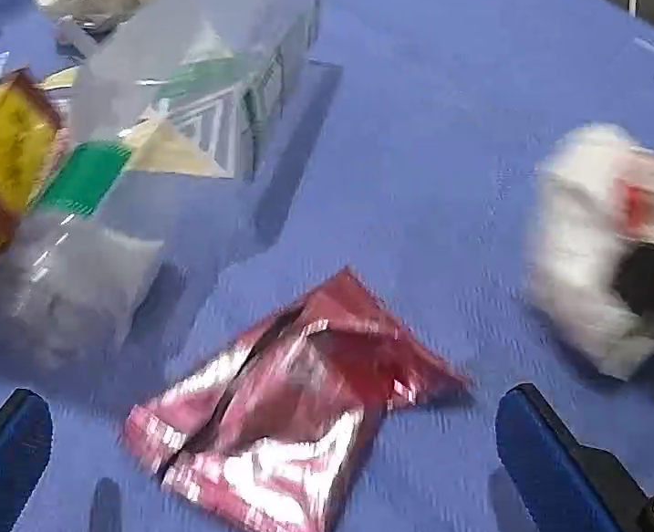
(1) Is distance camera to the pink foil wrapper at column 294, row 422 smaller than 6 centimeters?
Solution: No.
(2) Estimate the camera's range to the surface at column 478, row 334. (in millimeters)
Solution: I'd estimate 166 millimeters.
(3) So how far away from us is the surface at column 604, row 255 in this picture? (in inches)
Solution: It's roughly 5.1 inches from the lens.
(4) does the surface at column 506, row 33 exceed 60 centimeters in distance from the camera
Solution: No.
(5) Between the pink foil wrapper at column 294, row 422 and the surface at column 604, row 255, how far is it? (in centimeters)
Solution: Around 8.8 centimeters, point to point.
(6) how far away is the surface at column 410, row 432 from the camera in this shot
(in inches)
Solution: About 5.7 inches.
